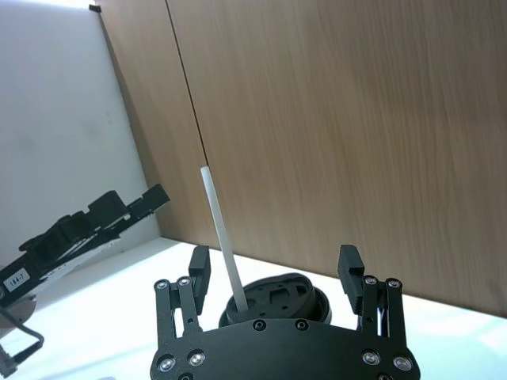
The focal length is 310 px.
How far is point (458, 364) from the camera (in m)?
0.26
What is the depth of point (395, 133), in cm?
32.4
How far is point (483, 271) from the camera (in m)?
0.30
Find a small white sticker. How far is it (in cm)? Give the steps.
Pixel: (20, 277)
Endpoints: (6, 287), (26, 272)
Size in pixels = sqrt((26 - 6)**2 + (287 - 272)**2) = 25 px
Real size ~ 2.3 cm
Distance from the camera = focal length * real size / size in pixels = 310 * 2.3 / 25 = 28.5 cm
